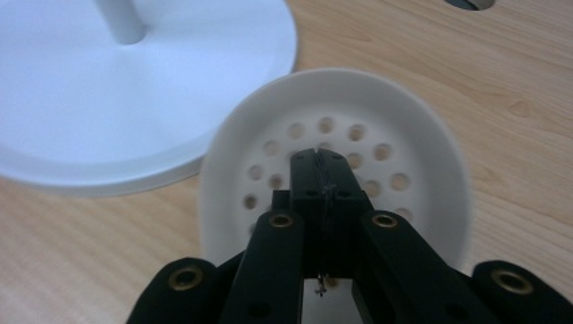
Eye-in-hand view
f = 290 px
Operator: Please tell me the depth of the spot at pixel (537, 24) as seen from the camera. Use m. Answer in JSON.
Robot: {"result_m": 0.225}
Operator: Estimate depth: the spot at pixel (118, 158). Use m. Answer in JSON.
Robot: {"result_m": 0.143}
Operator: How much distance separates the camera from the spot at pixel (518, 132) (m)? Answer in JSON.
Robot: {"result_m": 0.174}
